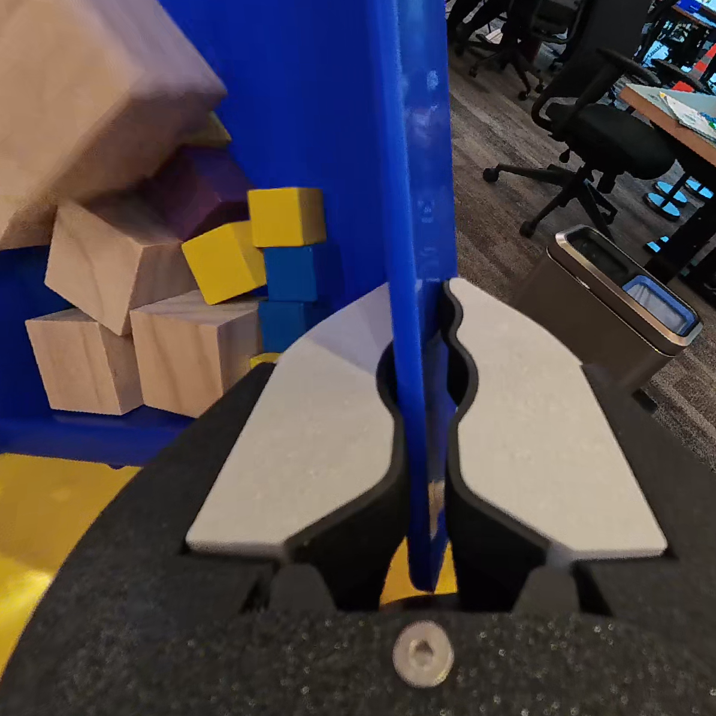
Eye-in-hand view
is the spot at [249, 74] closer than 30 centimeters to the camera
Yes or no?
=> Yes.
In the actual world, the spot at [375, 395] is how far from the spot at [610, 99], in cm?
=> 492.1 centimeters.
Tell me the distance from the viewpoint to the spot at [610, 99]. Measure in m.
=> 3.791 meters.
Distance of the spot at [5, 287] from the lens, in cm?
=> 21.1 centimeters.
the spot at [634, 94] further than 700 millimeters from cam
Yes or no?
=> Yes.
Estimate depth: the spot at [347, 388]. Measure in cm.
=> 9.0 centimeters.
